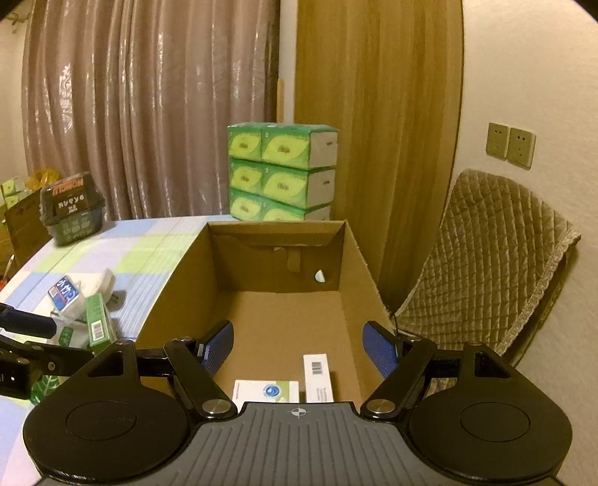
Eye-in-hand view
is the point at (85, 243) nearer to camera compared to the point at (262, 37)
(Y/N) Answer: Y.
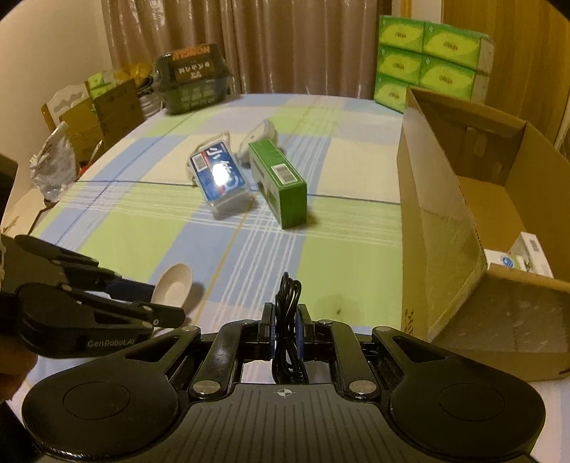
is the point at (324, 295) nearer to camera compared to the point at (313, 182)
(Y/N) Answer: Y.
